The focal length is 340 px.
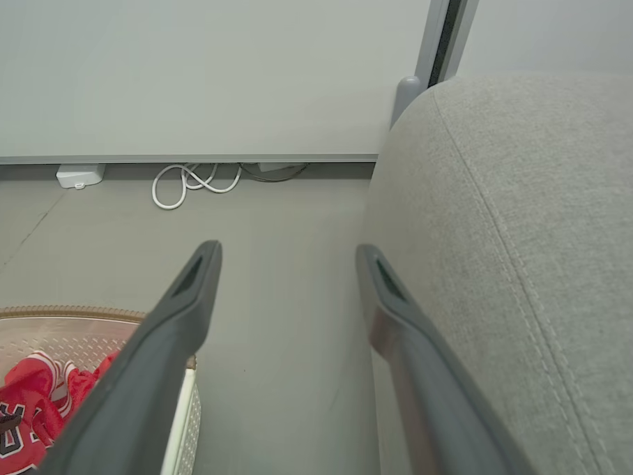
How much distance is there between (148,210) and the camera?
68.4 centimetres

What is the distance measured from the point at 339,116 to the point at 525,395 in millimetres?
586

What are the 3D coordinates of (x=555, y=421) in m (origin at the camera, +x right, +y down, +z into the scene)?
(0.094, 0.073, 0.137)

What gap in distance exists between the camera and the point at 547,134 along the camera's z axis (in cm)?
24.4

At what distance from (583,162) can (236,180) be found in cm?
64.6

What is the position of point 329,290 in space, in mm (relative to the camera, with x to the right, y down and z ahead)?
(20, 88, 567)

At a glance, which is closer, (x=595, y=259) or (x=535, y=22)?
(x=595, y=259)

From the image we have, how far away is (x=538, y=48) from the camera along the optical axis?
571 mm

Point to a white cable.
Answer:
(189, 186)

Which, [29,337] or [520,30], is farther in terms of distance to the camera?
[520,30]

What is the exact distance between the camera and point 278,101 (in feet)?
2.046

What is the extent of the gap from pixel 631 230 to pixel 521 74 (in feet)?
0.749

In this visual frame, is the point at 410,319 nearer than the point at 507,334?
Yes

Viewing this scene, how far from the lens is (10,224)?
636 millimetres

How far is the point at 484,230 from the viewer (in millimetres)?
208

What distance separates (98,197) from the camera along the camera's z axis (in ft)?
2.313

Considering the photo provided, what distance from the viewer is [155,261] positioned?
594mm

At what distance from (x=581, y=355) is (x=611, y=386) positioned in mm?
15
